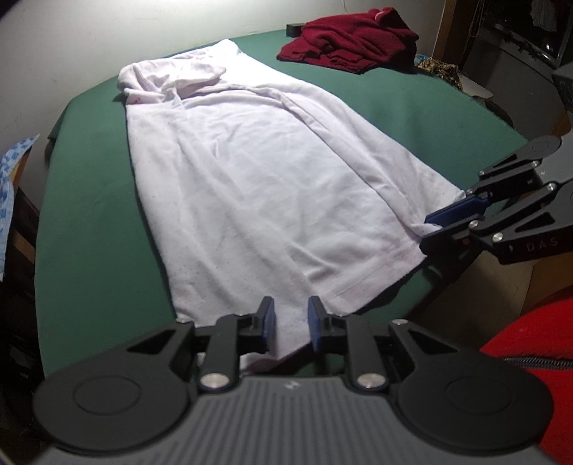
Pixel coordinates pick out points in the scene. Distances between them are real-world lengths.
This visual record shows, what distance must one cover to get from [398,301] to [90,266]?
0.848ft

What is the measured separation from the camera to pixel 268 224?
0.695 feet

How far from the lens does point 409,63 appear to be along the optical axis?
0.47 meters

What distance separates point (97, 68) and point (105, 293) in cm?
66.4

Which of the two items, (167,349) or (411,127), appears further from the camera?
(411,127)

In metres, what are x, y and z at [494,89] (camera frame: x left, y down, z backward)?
(-1.797, -1.343, -1.613)

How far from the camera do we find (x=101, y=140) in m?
0.30

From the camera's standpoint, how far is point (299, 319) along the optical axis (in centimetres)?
16.6

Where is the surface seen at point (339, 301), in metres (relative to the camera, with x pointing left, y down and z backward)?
(-0.030, 0.043, -0.176)

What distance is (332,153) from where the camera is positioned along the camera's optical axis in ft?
0.88

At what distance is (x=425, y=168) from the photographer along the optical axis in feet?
0.80

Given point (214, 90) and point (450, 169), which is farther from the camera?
point (214, 90)

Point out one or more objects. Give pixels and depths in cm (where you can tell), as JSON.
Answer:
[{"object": "white shirt", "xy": [258, 186], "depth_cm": 23.8}, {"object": "green table", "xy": [93, 222], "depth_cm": 21.3}, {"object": "wall", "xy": [89, 43]}]

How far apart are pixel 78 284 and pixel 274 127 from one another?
0.877ft

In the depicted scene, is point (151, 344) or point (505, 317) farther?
point (505, 317)

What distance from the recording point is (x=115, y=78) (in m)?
0.47

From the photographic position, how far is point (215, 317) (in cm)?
15.5

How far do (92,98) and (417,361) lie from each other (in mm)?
702
